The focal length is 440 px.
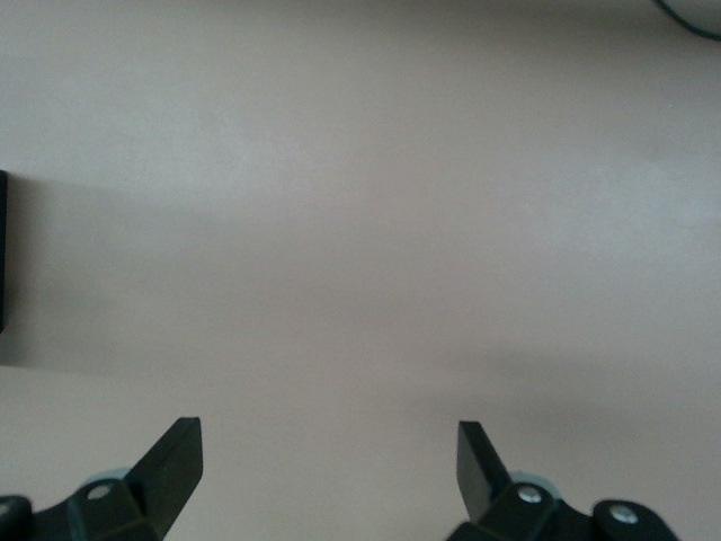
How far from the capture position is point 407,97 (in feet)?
1.806

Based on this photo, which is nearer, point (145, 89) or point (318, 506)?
point (145, 89)

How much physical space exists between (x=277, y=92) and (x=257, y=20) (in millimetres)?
93

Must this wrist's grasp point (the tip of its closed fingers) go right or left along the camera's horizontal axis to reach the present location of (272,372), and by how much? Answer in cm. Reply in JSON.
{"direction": "left", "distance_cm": 11.1}

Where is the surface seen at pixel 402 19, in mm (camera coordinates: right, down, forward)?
(49, -317, 543)

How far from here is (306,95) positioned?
55.2cm

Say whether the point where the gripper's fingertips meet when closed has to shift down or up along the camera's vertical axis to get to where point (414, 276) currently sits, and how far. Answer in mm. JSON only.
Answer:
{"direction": "up", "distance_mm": 54}

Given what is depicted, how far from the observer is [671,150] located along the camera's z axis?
0.551 meters

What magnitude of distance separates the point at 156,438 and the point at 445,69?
0.621m

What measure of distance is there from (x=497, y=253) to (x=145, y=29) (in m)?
0.531

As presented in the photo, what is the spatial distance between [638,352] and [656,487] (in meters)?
0.190

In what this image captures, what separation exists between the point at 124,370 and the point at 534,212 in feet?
1.910

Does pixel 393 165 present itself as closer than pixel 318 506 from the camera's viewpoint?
Yes

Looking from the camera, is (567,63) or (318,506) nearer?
(567,63)

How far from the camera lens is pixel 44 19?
54.8cm

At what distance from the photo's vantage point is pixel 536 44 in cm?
54.3

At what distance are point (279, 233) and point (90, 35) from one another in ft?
1.138

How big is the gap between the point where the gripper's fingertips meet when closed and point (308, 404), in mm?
441

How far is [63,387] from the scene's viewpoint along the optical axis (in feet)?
1.925

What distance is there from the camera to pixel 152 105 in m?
0.555

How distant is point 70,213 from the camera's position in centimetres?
56.8

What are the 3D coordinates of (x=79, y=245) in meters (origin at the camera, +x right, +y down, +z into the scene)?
(-0.375, -0.036, 0.571)

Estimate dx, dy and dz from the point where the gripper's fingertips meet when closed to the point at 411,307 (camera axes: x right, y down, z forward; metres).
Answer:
(0.074, -0.014, 0.408)

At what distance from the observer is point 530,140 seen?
55.3cm

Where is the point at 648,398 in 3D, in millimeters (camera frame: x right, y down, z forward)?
(381, 169, 578)
